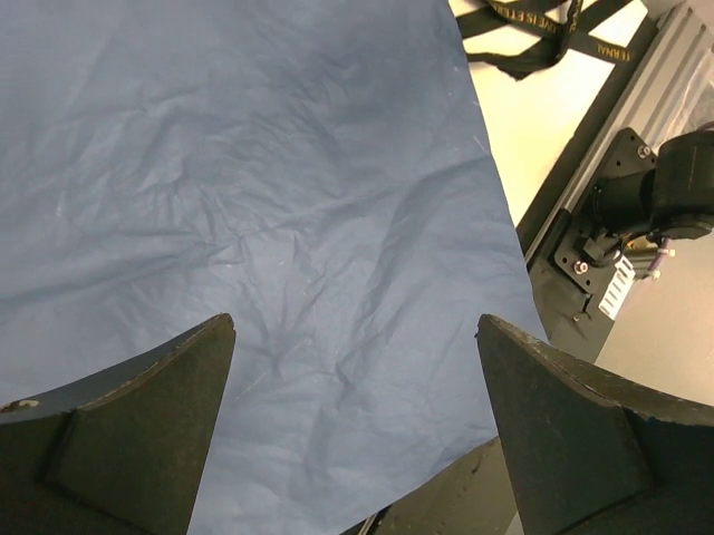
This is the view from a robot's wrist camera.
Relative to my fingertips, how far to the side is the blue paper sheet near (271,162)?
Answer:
7.3 cm to the left
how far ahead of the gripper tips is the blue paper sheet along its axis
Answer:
~22.9 cm
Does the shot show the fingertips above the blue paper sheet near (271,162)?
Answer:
no
